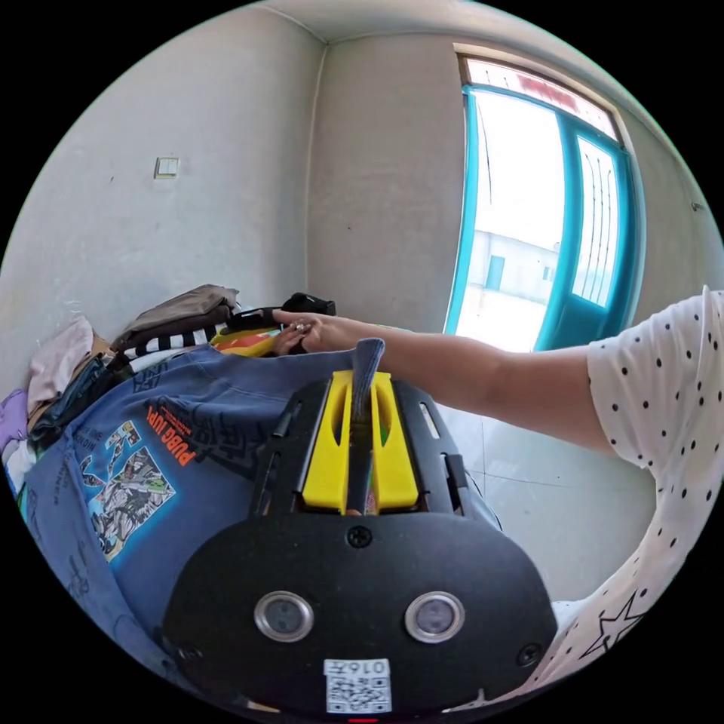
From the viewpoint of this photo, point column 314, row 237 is 1.292 metres away.
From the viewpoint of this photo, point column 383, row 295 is 1.350 metres away.
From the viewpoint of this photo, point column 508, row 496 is 0.779 metres away.
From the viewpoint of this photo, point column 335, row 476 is 0.066 metres away.
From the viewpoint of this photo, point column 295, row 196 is 1.068 metres away.
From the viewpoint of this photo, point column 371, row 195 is 1.044 metres away.
